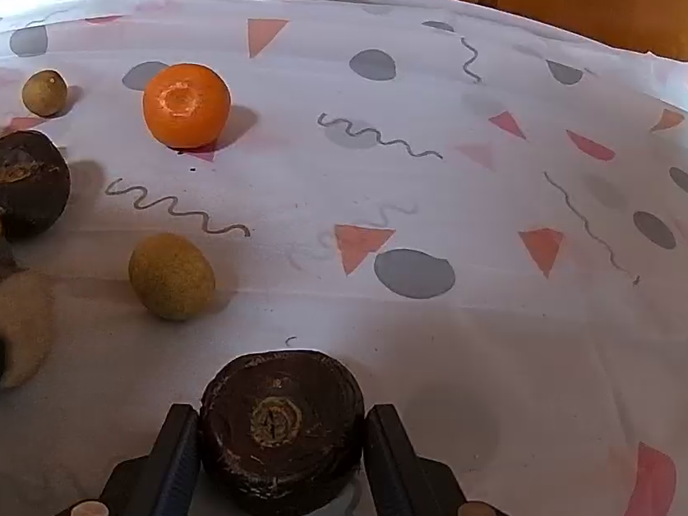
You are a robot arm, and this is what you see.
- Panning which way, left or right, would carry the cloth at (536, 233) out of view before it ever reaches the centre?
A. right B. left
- B.
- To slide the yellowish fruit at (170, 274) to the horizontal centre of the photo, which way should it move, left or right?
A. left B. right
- B.
